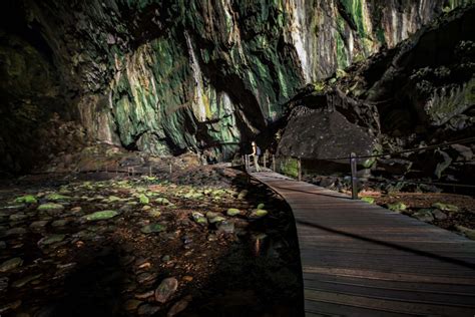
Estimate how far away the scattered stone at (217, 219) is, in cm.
463.3
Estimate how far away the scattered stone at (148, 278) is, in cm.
276.1
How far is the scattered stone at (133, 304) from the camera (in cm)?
228.7
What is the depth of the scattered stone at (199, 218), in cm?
481.4
